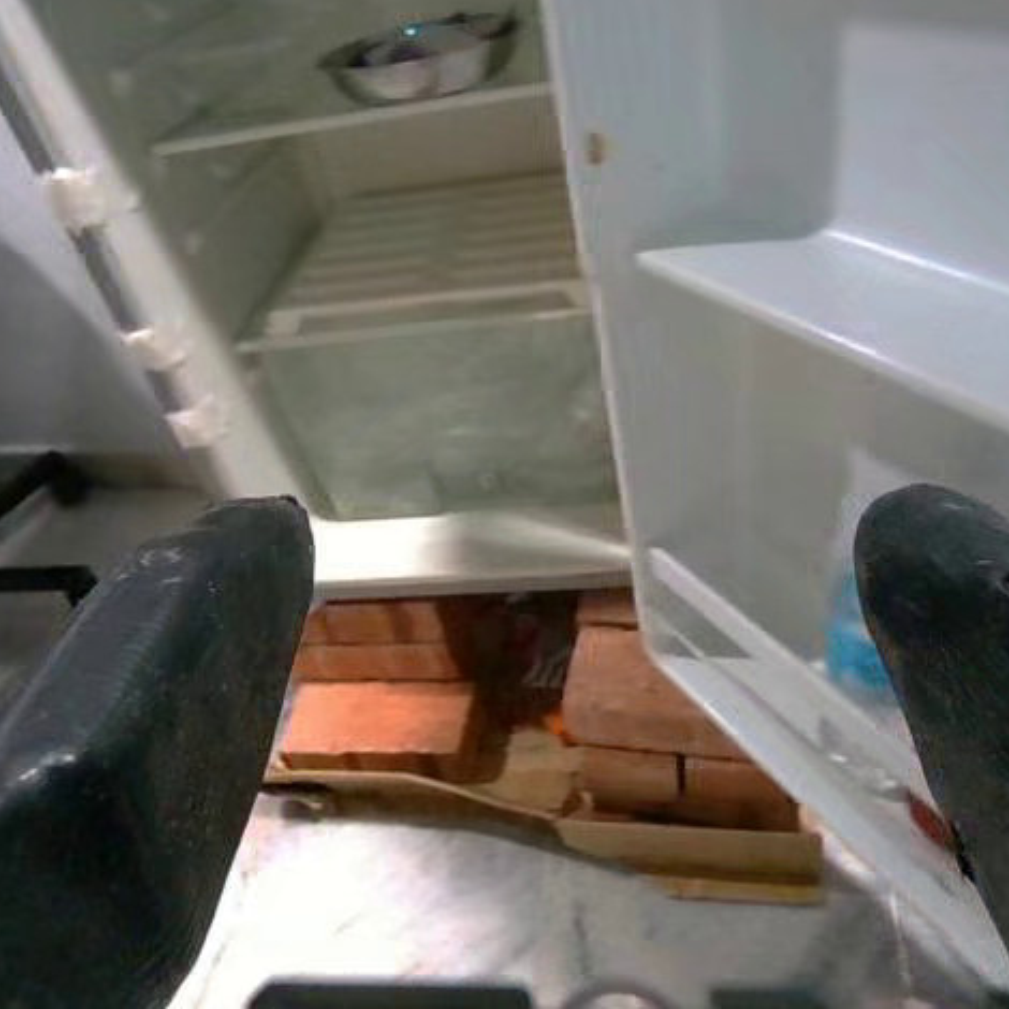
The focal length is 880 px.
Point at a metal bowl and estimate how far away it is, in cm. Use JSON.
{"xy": [368, 74], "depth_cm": 61.4}
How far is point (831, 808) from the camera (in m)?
0.552
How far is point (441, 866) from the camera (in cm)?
89.5
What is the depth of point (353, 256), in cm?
83.2
